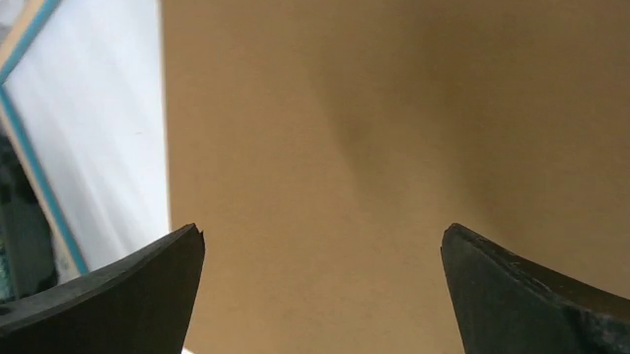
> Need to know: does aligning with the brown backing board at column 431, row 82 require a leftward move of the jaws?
no
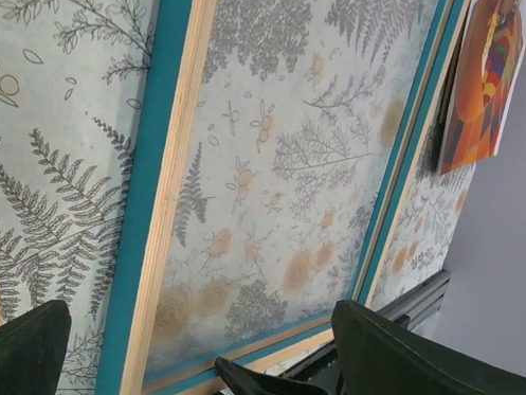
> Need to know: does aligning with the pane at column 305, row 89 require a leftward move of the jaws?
no
